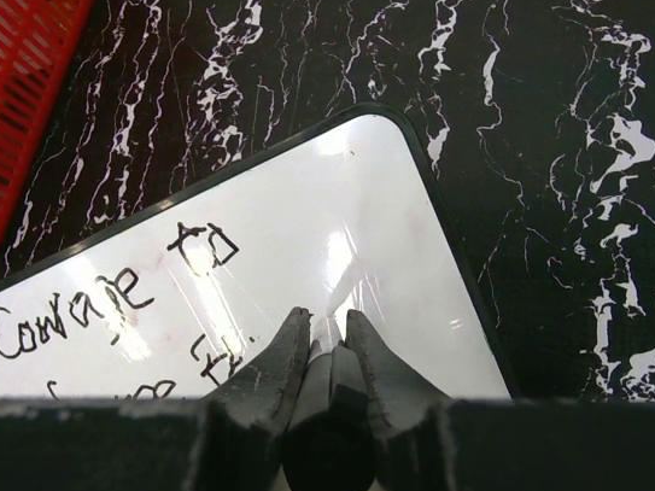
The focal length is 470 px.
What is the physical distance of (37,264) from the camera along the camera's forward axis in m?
0.25

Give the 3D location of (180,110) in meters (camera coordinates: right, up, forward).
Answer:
(-0.144, 0.132, 0.468)

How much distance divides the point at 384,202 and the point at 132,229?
0.13 metres

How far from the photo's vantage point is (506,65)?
0.35 meters

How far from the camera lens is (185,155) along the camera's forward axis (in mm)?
445

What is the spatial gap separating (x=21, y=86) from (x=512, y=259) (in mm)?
518

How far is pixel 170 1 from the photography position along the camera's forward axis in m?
0.54

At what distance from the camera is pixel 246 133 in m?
0.42

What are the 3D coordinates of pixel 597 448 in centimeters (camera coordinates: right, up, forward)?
(1.8, -1.4, 3.1)

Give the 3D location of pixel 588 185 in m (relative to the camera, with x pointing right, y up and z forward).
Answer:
(0.167, 0.039, 0.299)

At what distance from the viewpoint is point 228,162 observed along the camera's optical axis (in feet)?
1.38

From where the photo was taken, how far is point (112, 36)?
0.55 m

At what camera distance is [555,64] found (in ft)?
1.11

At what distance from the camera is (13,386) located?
274 mm

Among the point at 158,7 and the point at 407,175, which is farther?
the point at 158,7

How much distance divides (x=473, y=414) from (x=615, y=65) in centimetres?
36.3

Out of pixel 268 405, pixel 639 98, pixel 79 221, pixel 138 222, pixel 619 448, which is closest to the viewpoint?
pixel 619 448

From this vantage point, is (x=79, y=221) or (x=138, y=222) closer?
(x=138, y=222)

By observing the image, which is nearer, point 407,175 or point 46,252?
point 407,175

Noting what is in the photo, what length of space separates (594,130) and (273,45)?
0.29 meters

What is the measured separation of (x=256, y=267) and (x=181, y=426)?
0.19 m

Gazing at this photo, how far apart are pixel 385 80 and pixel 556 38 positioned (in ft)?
0.42

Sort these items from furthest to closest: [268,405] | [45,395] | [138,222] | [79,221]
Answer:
[79,221], [45,395], [138,222], [268,405]
